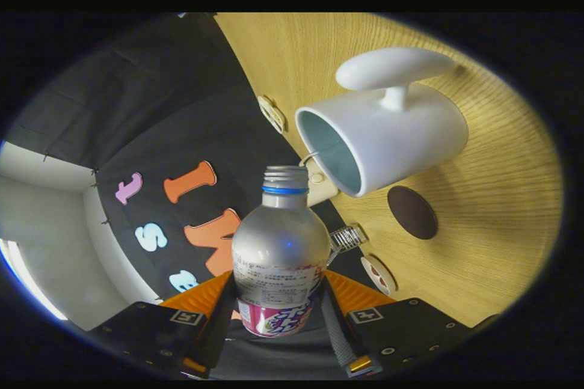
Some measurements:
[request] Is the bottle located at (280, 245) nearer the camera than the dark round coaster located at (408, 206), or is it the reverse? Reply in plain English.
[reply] Of the bottle located at (280, 245) and the dark round coaster located at (408, 206), the shallower in depth is the bottle.
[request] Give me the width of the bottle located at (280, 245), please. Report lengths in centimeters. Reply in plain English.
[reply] The bottle located at (280, 245) measures 5.7 cm across.
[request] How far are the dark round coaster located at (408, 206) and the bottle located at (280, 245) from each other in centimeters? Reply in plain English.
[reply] The segment joining the dark round coaster located at (408, 206) and the bottle located at (280, 245) has a length of 19.9 cm.
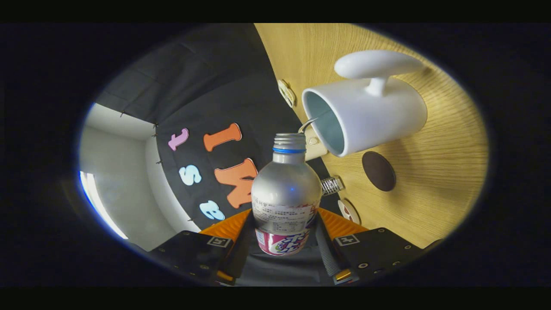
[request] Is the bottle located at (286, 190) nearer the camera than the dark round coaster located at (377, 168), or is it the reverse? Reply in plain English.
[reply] Of the bottle located at (286, 190) and the dark round coaster located at (377, 168), the shallower in depth is the bottle.
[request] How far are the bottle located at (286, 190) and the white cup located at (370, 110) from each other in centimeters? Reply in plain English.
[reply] The segment joining the bottle located at (286, 190) and the white cup located at (370, 110) has a length of 9.0 cm.
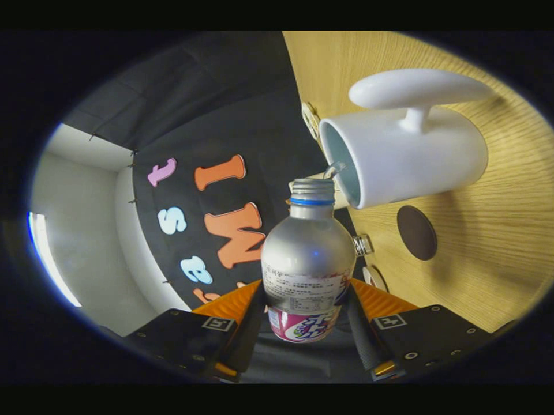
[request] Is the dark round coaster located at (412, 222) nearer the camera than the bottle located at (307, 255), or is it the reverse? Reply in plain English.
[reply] Of the dark round coaster located at (412, 222) and the bottle located at (307, 255), the shallower in depth is the bottle.
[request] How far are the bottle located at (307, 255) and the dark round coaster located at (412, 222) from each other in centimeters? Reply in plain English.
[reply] The segment joining the bottle located at (307, 255) and the dark round coaster located at (412, 222) has a length of 19.0 cm.
